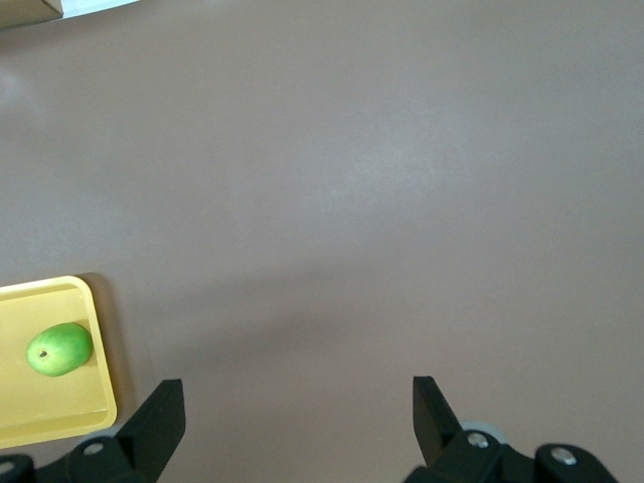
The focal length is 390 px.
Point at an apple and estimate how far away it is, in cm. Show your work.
Location: (61, 347)
Edge pixels: (48, 328), (70, 371)
Size in the image = √((70 − 48)² + (371 − 328)²) = 48 px
Real size ≈ 7.5 cm
Distance from the camera = focal length × real size / size in the image = 390 × 7.5 / 48 = 60.9 cm
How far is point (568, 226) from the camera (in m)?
0.62
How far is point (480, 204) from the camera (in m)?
0.62
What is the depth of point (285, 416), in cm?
65.6
